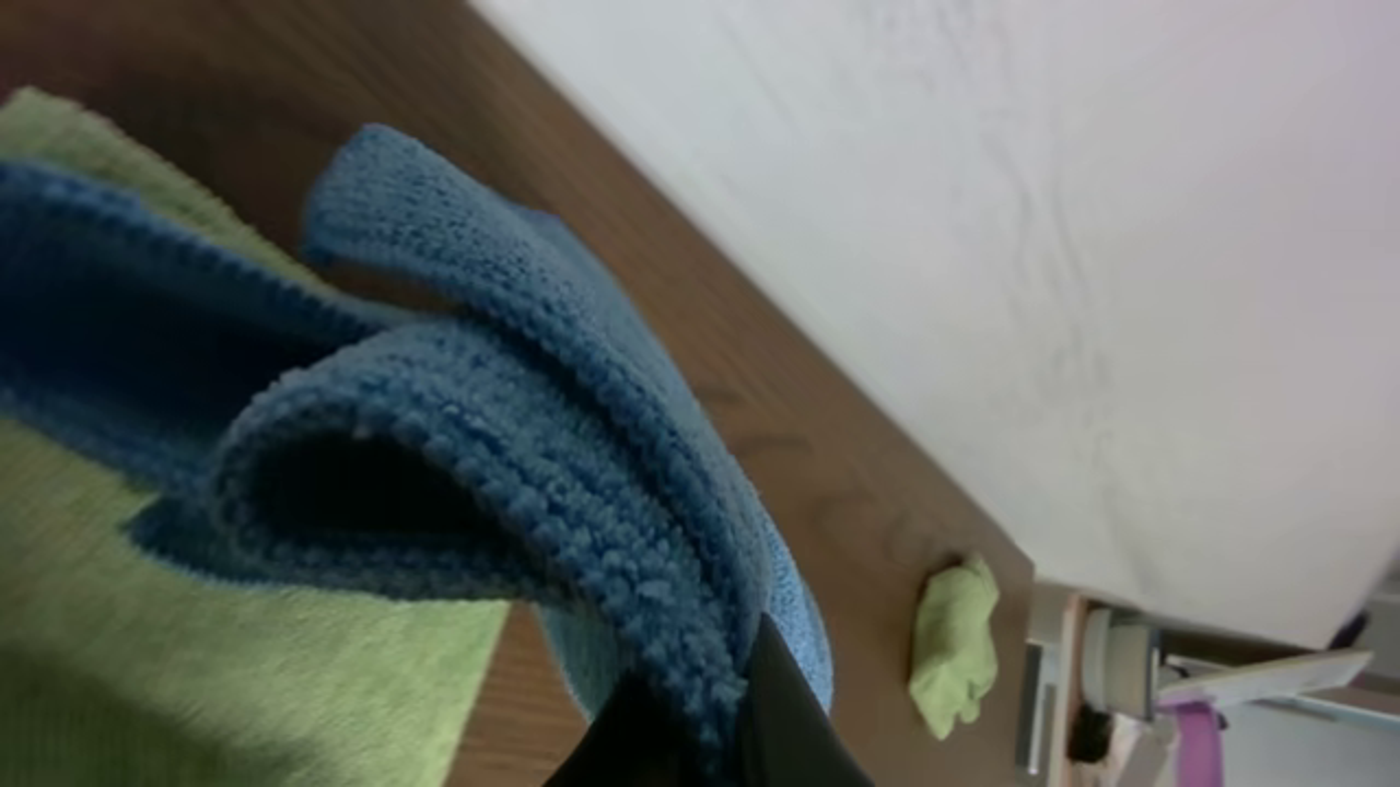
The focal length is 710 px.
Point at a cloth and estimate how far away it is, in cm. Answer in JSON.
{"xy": [954, 648], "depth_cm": 60.9}
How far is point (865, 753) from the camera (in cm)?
56.5
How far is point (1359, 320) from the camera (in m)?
0.383
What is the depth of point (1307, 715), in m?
2.076
